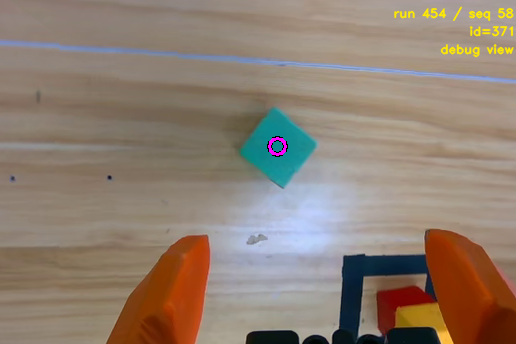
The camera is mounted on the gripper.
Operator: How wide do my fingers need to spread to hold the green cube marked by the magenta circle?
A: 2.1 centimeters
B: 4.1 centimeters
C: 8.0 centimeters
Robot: B
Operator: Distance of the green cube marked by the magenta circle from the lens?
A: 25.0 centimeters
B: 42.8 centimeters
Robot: A
